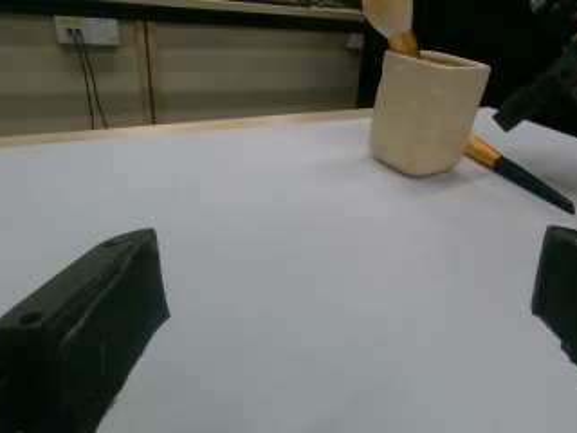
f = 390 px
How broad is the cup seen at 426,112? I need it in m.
0.095 metres
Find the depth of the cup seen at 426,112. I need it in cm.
35.7 centimetres
